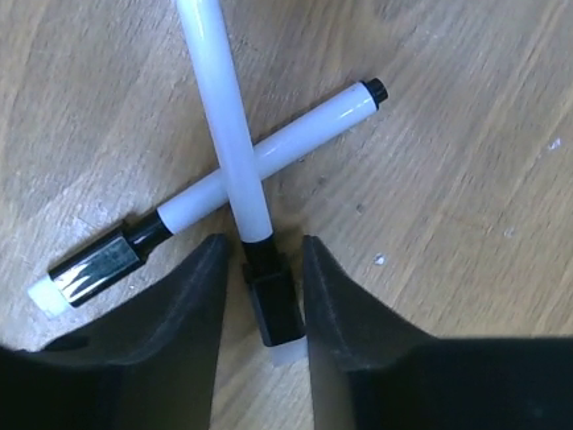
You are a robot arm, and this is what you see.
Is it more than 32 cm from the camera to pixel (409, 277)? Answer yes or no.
No.
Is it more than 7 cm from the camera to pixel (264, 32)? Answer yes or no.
Yes.
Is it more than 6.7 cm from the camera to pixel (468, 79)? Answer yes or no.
Yes.
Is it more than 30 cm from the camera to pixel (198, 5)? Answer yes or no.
No.
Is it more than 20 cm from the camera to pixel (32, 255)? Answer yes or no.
No.
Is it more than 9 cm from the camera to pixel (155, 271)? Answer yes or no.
Yes.
